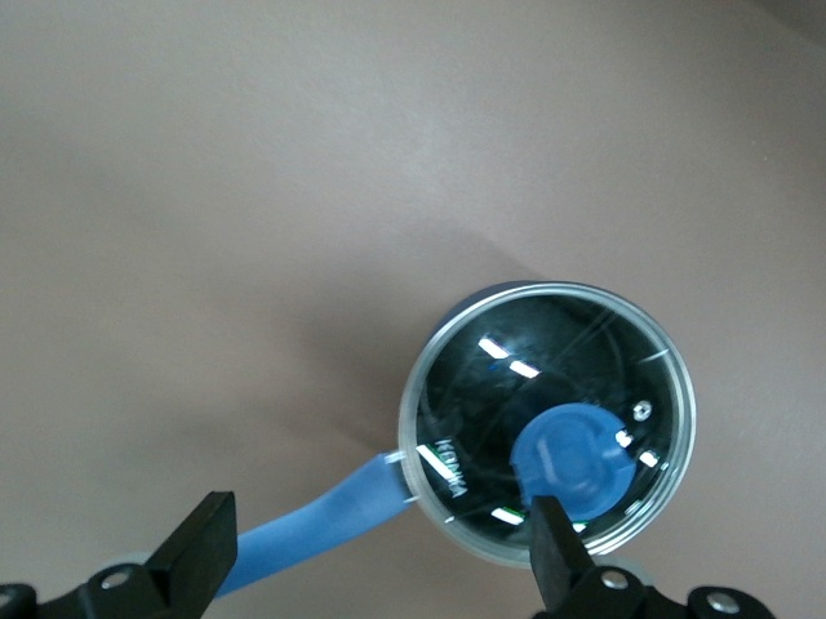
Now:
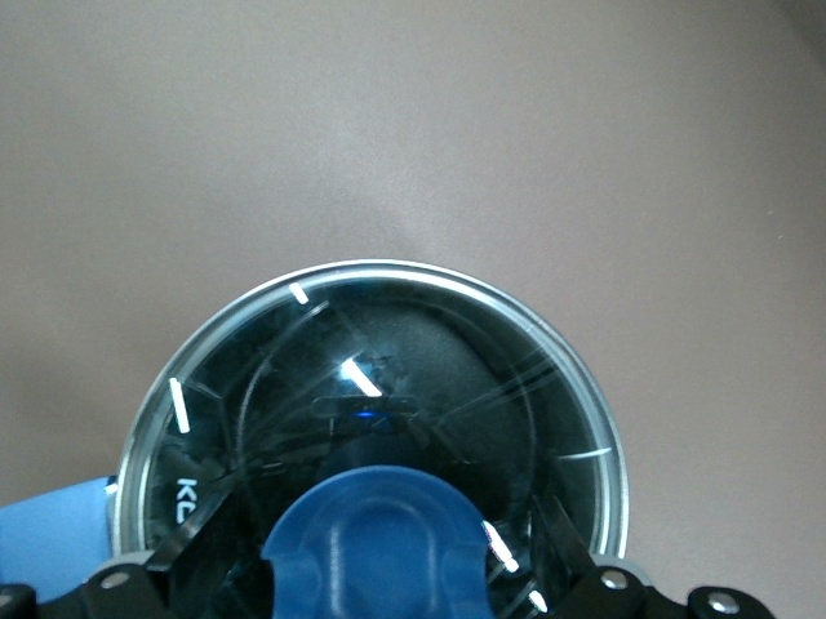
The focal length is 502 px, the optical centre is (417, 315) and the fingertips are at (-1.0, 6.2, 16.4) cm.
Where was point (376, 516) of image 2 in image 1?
[559, 430]
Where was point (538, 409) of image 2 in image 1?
[616, 334]
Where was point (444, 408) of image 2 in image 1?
[561, 355]
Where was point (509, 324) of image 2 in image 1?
[588, 300]
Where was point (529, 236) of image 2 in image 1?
[579, 218]
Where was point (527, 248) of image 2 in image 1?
[579, 227]
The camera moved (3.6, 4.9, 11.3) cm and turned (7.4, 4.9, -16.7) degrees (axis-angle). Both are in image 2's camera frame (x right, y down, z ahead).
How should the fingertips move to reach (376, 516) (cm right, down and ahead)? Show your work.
Match in image 1: (559, 430)
Lens distortion: small
Without the rotation = (559, 430) rotated by (-7.4, -4.9, 16.7) degrees = (470, 528)
Parallax in x = 470 − 376 = 94 px
Pixels from centre = 470 − 417 = 53 px
Depth = (focal length × move right − pixels from centre × move ahead) ÷ parallax = (502 × 3.6 − 53 × 11.3) ÷ 94 = (1807.2 − 598.9) ÷ 94 = 1208.3 ÷ 94 = 12.9 cm
Right of the camera = (x − centre x) × depth ÷ focal length = (376 − 417) × 12.9 ÷ 502 = -1.1 cm
Down from the camera = (y − centre y) × depth ÷ focal length = (516 − 315) × 12.9 ÷ 502 = 5.2 cm
From the fingertips = (right, down, depth) − fingertips = (-1.1, 5.2, 12.9) − (-1.0, 6.2, 16.4) = (-0.1, -1.0, -3.5) cm
Between the fingers? maybe
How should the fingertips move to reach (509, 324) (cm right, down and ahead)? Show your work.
Match in image 1: (588, 300)
Lens distortion: small
Without the rotation = (588, 300) rotated by (-7.4, -4.9, 16.7) degrees = (531, 407)
Parallax in y = 407 − 324 = 83 px
Pixels from centre = 407 − 315 = 92 px
Depth = (focal length × move down − pixels from centre × move ahead) ÷ parallax = (502 × 4.9 − 92 × 11.3) ÷ 83 = (2459.8 − 1039.6) ÷ 83 = 1420.2 ÷ 83 = 17.1 cm
Right of the camera = (x − centre x) × depth ÷ focal length = (509 − 417) × 17.1 ÷ 502 = 3.1 cm
Down from the camera = (y − centre y) × depth ÷ focal length = (324 − 315) × 17.1 ÷ 502 = 0.3 cm
From the fingertips = (right, down, depth) − fingertips = (3.1, 0.3, 17.1) − (-1.0, 6.2, 16.4) = (4.1, -5.9, 0.7) cm
Between the fingers? no
